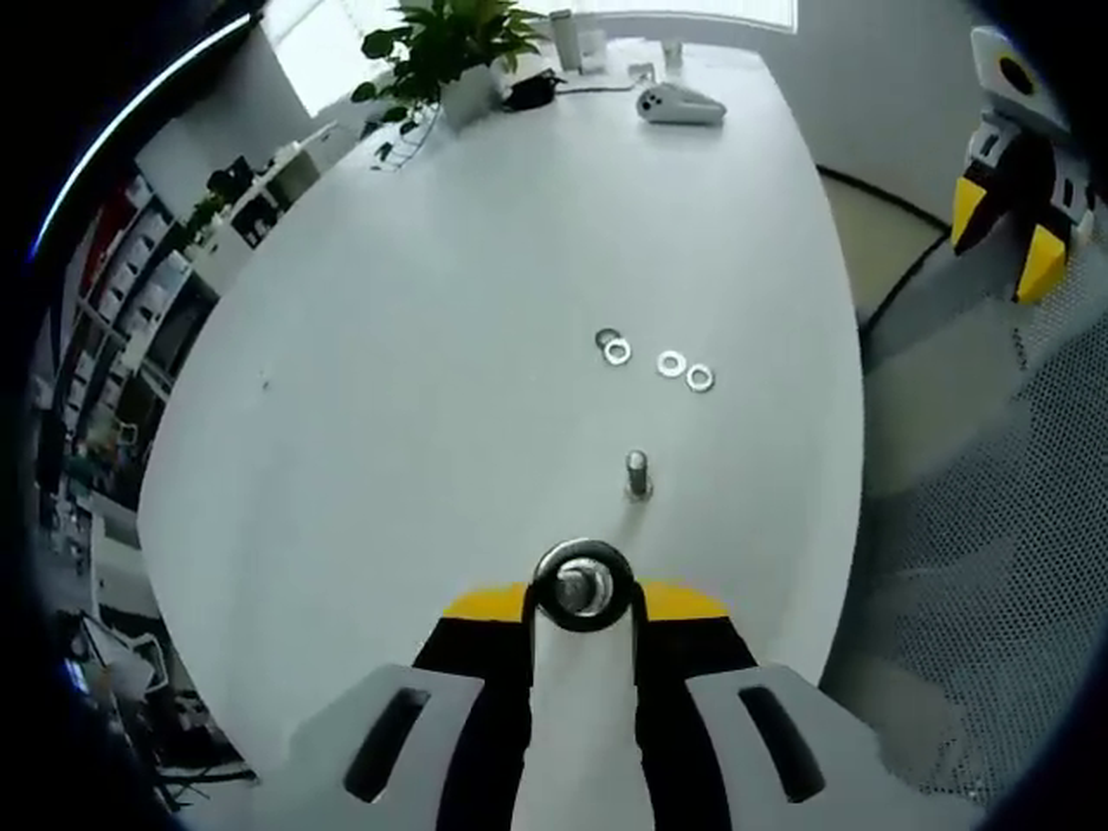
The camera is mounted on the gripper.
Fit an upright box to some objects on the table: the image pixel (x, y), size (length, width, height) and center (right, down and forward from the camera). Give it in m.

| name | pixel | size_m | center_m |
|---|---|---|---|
| metal bolt | [639, 487] | [0.011, 0.010, 0.063] | [0.044, 0.035, 0.184] |

